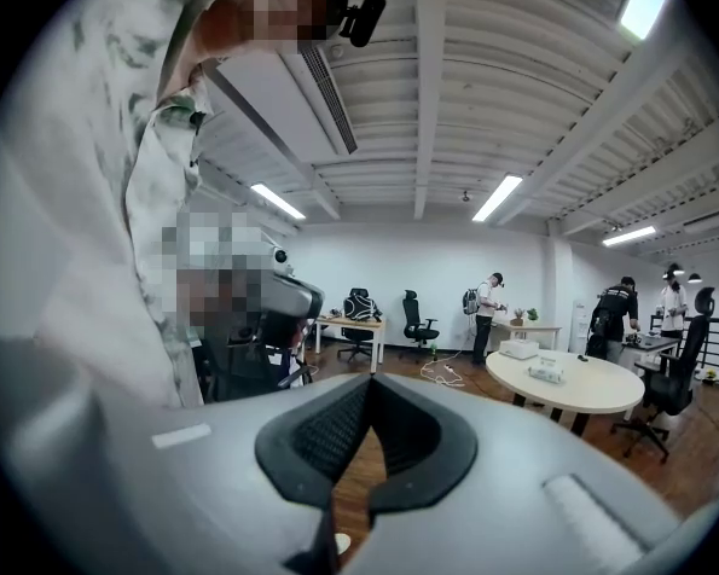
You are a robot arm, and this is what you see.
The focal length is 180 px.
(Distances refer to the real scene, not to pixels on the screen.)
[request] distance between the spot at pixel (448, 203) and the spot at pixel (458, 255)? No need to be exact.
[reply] Roughly 1.1 m in a straight line.
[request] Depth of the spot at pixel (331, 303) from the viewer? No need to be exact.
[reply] I'd say 3.9 m.
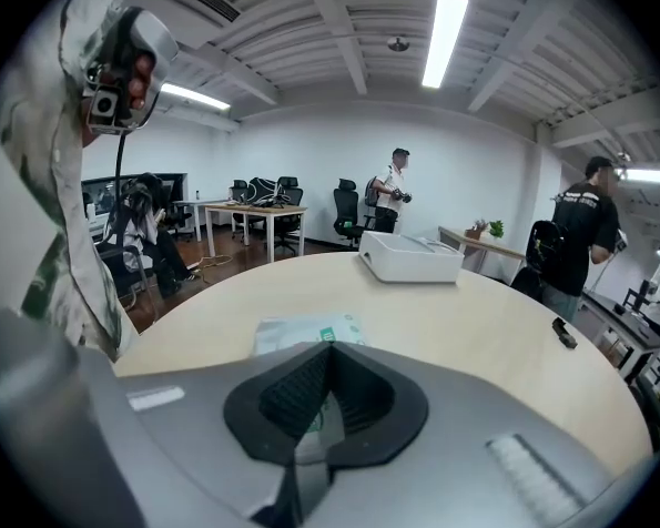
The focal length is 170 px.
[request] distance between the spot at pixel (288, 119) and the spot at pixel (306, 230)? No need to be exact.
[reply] Roughly 2.2 m in a straight line.
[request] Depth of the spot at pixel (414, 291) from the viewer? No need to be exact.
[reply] I'd say 0.3 m.
